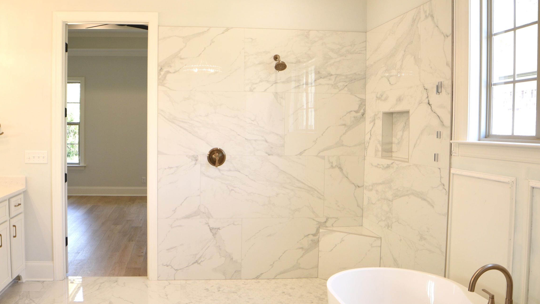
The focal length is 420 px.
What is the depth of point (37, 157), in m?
3.900
